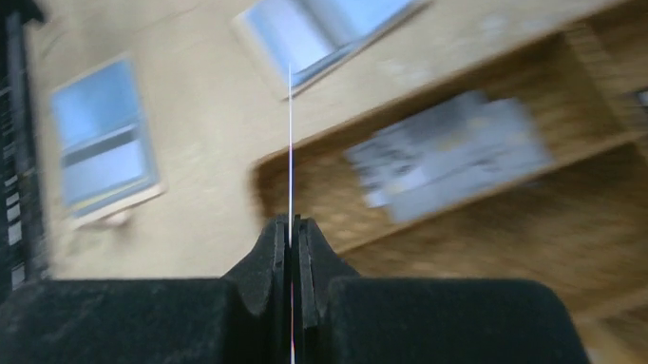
Measured end to end, the blurred greyish sheet is approximately 0.143 meters.
The camera is separated from the blurred greyish sheet by 0.326 meters.
The blurred greyish sheet is approximately 0.075 meters in width.
